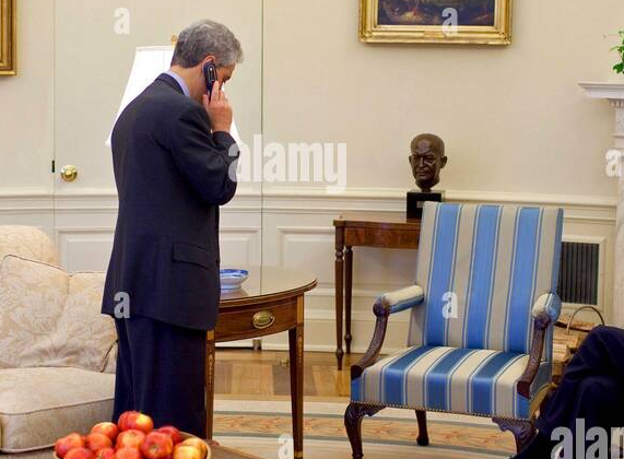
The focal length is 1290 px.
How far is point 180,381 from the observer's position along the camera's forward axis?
4.11 meters

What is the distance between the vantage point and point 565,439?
4106mm

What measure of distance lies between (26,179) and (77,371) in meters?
2.90

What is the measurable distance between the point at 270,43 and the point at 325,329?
5.41 feet

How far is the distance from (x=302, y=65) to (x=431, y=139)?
89cm

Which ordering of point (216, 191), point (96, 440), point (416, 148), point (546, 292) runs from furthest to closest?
point (416, 148) > point (546, 292) > point (216, 191) > point (96, 440)

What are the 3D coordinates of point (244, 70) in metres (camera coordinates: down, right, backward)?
(-0.89, -0.38, -7.18)

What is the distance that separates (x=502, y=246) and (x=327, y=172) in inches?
83.9

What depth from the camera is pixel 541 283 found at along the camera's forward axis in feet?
16.9

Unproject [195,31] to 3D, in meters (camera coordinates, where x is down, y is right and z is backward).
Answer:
(-0.63, -0.37, -4.07)

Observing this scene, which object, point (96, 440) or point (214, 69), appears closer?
point (96, 440)

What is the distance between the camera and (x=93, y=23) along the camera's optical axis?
7091mm

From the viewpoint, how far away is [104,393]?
14.3 ft

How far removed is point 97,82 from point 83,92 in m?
0.10

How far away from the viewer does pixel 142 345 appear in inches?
162

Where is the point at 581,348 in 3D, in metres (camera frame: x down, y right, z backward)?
(0.39, 0.89, -4.28)

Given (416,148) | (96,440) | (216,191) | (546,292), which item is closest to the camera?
(96,440)

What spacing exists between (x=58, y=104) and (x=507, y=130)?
8.14 feet

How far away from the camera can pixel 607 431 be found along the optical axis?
421 centimetres

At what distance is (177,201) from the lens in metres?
4.04

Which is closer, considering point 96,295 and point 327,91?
point 96,295

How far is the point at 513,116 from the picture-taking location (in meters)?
7.03

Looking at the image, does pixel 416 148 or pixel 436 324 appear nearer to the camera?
pixel 436 324
